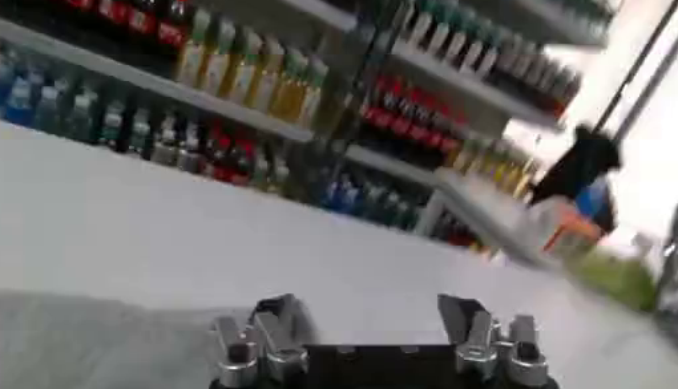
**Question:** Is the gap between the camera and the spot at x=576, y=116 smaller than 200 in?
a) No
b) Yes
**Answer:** b

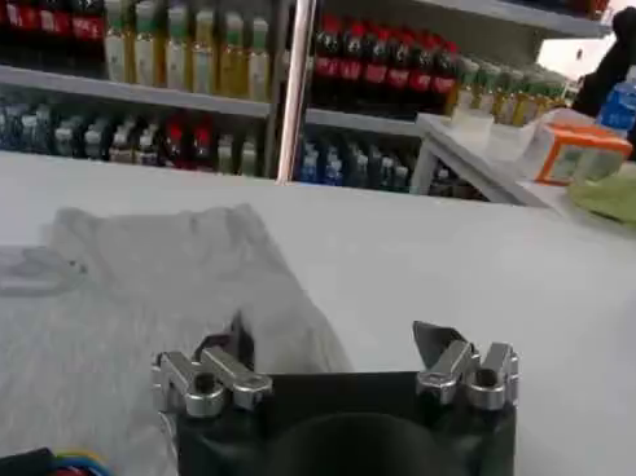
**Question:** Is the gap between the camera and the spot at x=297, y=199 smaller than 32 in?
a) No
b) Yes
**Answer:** b

